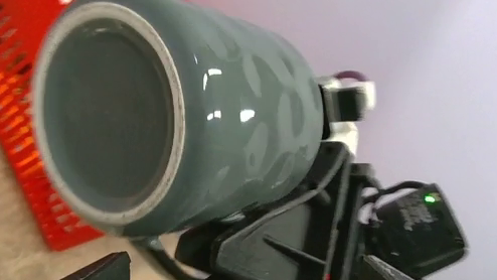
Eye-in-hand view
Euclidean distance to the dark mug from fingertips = 0.06 m
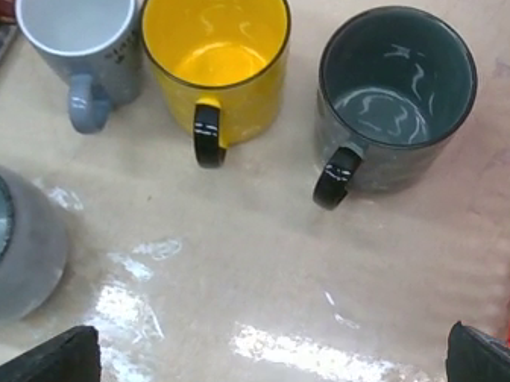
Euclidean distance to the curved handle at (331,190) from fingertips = 0.20 m
